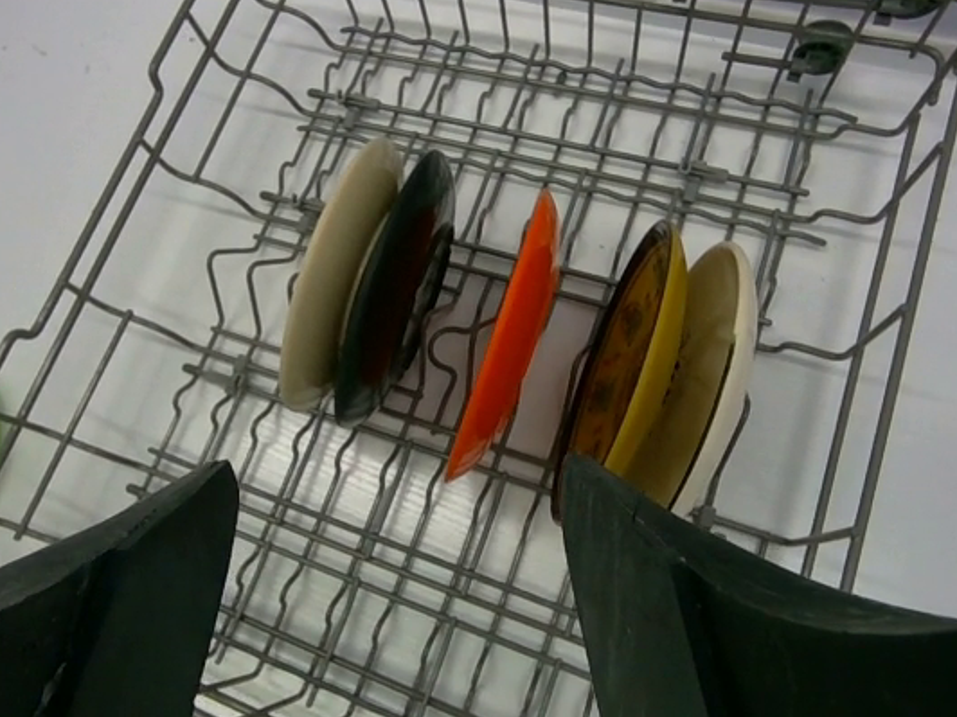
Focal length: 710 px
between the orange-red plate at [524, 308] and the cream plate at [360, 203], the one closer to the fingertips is the orange-red plate.
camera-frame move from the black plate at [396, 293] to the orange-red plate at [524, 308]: 2.0 inches to the right, 0.4 inches down and 1.1 inches back
